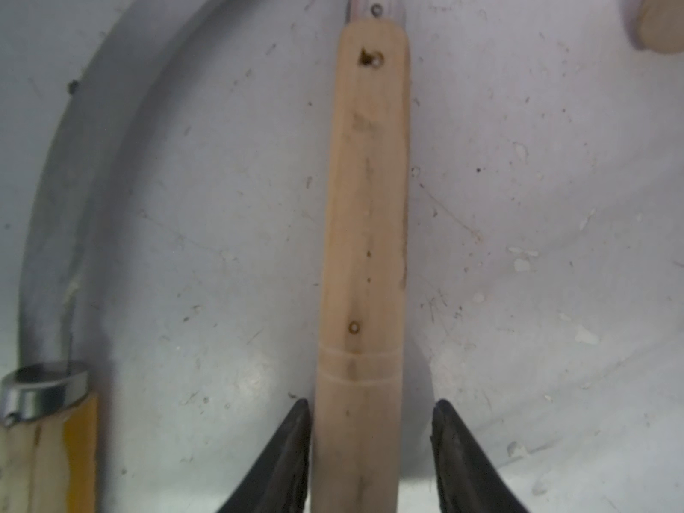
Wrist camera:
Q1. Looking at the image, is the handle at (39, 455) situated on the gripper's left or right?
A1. left

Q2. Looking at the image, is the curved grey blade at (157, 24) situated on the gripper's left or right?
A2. left

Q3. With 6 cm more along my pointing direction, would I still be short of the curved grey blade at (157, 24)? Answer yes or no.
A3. no

